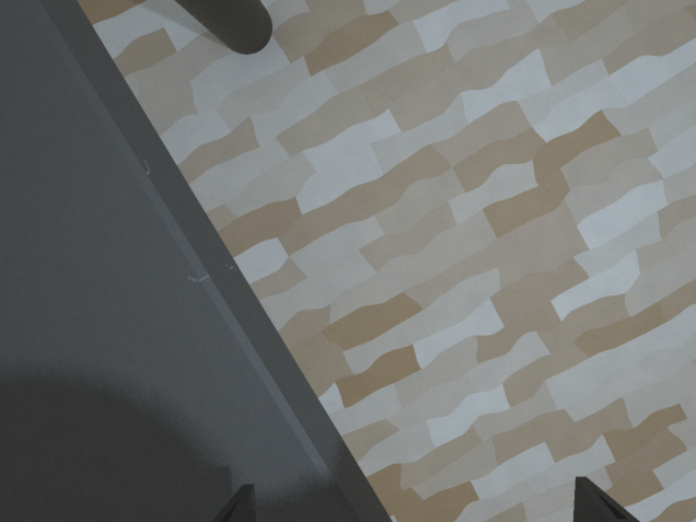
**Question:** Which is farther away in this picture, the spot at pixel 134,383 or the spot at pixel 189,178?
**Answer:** the spot at pixel 189,178

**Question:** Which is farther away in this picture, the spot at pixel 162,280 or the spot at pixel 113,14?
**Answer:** the spot at pixel 113,14

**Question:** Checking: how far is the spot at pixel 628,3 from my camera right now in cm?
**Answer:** 90.3 cm

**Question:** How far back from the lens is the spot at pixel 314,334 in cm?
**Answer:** 101.8 cm

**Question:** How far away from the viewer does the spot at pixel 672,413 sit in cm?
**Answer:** 100.4 cm

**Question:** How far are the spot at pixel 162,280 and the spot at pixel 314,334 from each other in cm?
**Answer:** 88.0 cm

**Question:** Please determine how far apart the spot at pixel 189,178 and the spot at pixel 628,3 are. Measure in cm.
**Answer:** 80.7 cm

